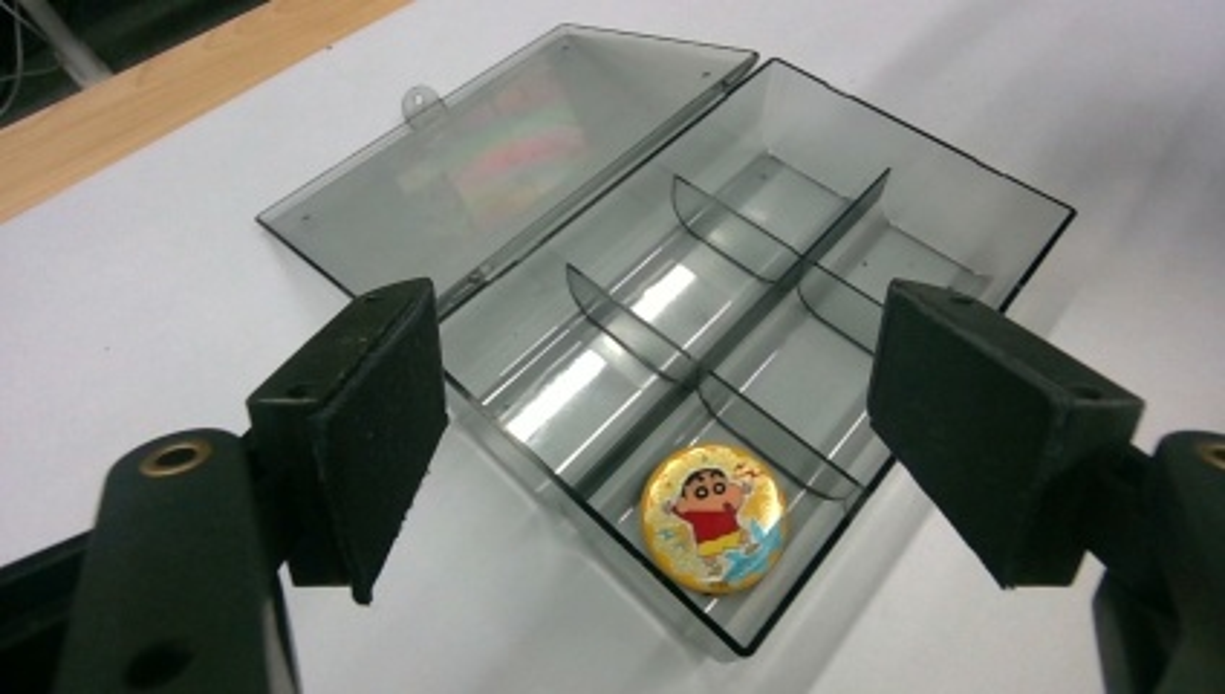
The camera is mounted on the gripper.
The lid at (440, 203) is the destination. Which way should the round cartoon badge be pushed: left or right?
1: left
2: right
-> 1: left
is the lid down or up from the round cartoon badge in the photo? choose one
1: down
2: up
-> 2: up
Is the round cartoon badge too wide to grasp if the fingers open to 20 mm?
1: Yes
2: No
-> 1: Yes
